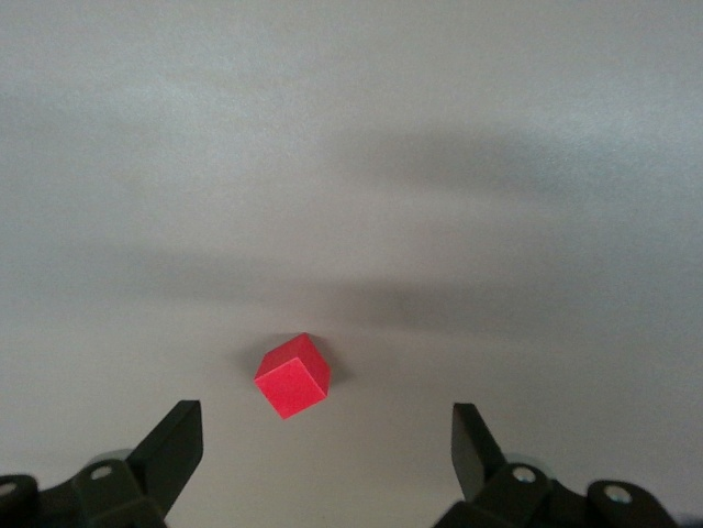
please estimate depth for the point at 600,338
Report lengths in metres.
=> 0.280
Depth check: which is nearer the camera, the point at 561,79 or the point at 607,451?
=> point at 561,79
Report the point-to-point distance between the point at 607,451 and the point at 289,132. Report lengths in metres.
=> 0.311
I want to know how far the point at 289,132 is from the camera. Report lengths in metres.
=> 0.252
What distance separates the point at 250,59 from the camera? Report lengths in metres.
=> 0.240
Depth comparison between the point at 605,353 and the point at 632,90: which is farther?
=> point at 605,353
